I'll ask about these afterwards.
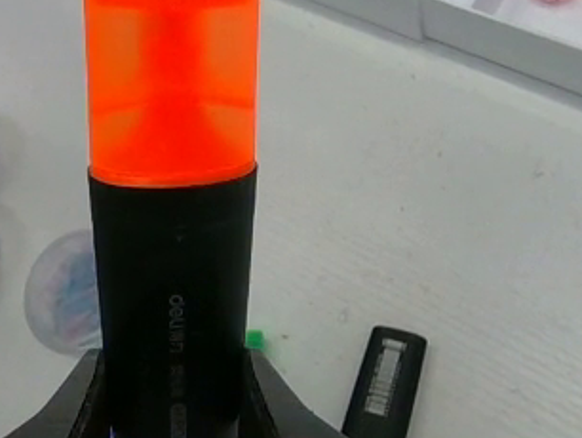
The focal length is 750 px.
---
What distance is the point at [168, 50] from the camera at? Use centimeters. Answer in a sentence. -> The point at [168, 50] sits 10.6 centimetres from the camera.
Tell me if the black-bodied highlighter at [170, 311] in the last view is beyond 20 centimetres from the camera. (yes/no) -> no
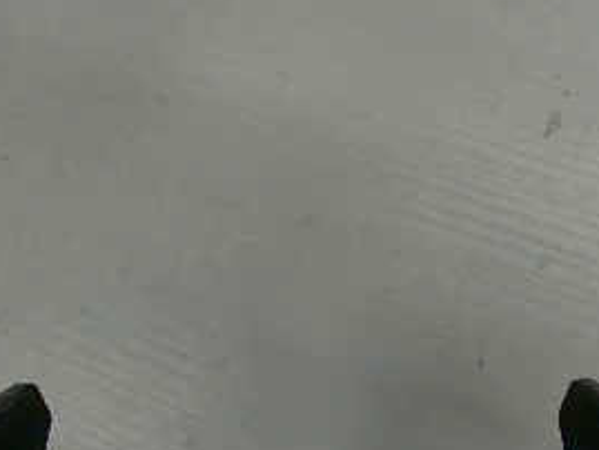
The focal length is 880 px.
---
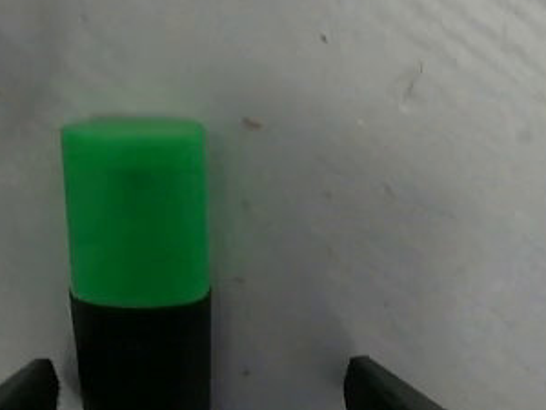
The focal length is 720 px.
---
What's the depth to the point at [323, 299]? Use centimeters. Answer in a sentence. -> The camera depth at the point at [323, 299] is 14.7 centimetres.
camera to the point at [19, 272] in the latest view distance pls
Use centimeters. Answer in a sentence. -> The range from the camera to the point at [19, 272] in the latest view is 14.7 centimetres.
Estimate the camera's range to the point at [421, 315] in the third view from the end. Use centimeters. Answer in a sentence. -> The z-distance from the camera to the point at [421, 315] in the third view from the end is 34.0 centimetres.
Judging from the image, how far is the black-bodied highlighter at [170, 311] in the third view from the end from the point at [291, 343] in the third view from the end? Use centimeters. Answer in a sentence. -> The vector from the black-bodied highlighter at [170, 311] in the third view from the end to the point at [291, 343] in the third view from the end has a length of 23.1 centimetres.
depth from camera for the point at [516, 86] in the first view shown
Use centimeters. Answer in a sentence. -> The camera depth at the point at [516, 86] in the first view shown is 36.5 centimetres.
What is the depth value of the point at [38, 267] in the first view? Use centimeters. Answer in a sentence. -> The point at [38, 267] in the first view lies at roughly 34.0 centimetres from the camera.
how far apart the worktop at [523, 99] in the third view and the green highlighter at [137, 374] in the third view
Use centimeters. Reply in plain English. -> Straight-line distance, the worktop at [523, 99] in the third view to the green highlighter at [137, 374] in the third view: 8.8 centimetres.
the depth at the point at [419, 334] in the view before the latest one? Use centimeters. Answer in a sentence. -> The point at [419, 334] in the view before the latest one is at a depth of 24.0 centimetres.
